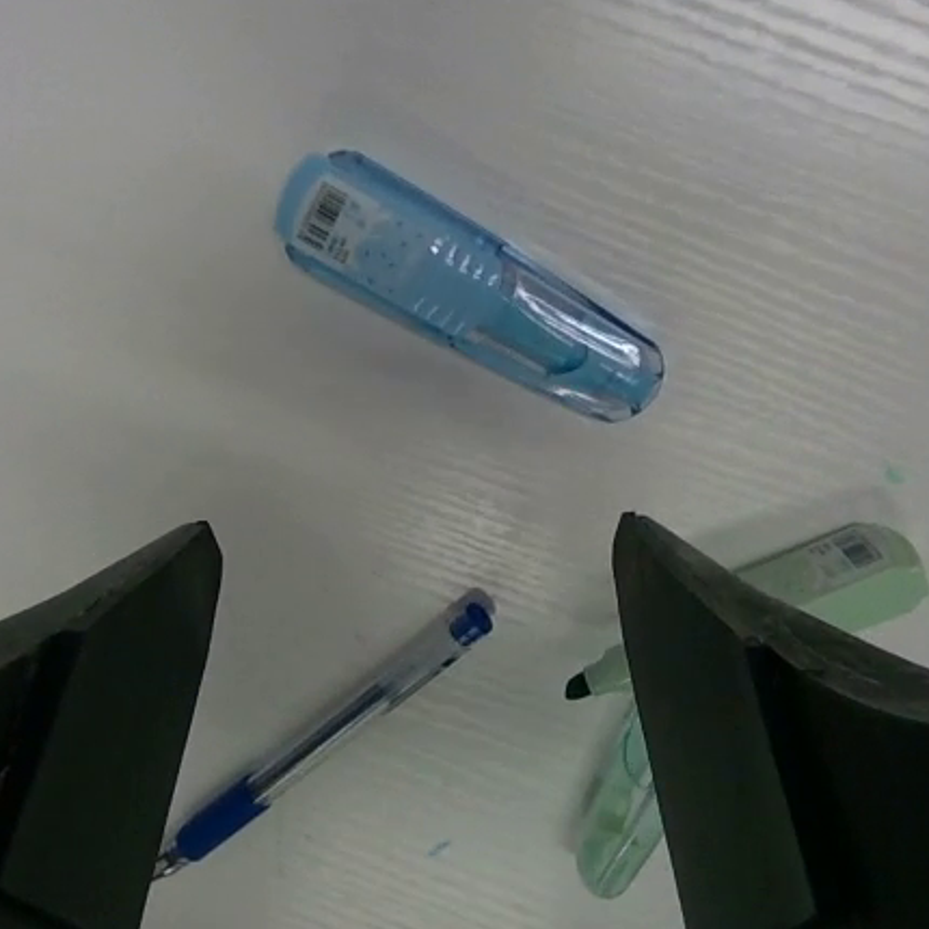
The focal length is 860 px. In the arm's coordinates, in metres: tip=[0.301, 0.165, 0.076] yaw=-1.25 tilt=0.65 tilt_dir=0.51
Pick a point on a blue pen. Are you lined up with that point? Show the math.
Blue pen: pixel (467, 618)
Where the gripper would land if it went straight down: (455, 457)
Gap right in the image: about 0.003 m
Gap up in the image: about -0.039 m
Image right, in the arm's axes = (cos(yaw), sin(yaw)) = (cos(-1.25), sin(-1.25)) = (0.315, -0.949)
Image up, in the arm's axes = (-sin(yaw), cos(yaw)) = (0.949, 0.315)
Move = gap right * image right + gap up * image up = 0.003 * (0.315, -0.949) + (-0.039) * (0.949, 0.315) = (-0.036, -0.015) m
New position = tip + move = (0.301, 0.165) + (-0.036, -0.015) = (0.265, 0.150) m
Distance to move = sqrt((-0.036)^2 + (-0.015)^2) = 0.039 m
Lined up (within 0.02 m)? 0.039 >= 0.02, so no
